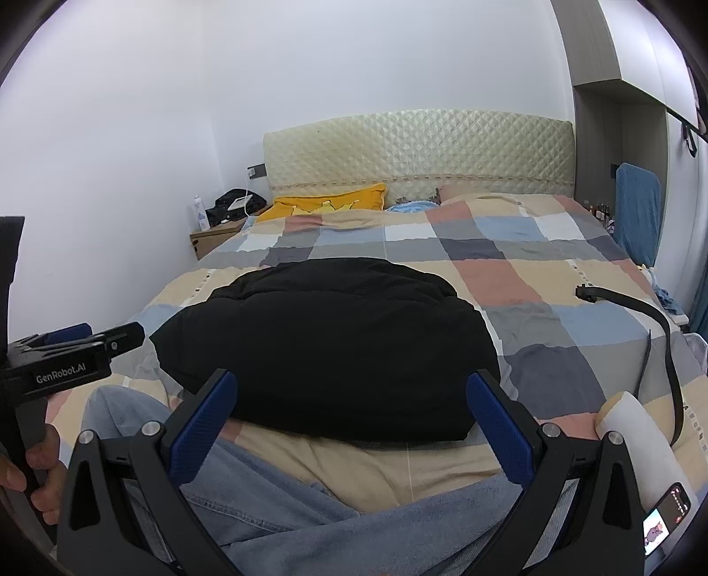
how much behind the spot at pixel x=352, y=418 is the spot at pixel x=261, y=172 128.8 cm
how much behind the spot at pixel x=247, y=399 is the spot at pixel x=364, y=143 93.1 cm
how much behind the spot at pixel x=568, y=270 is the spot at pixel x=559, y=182 40.3 cm
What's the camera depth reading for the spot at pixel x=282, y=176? 143.9 cm
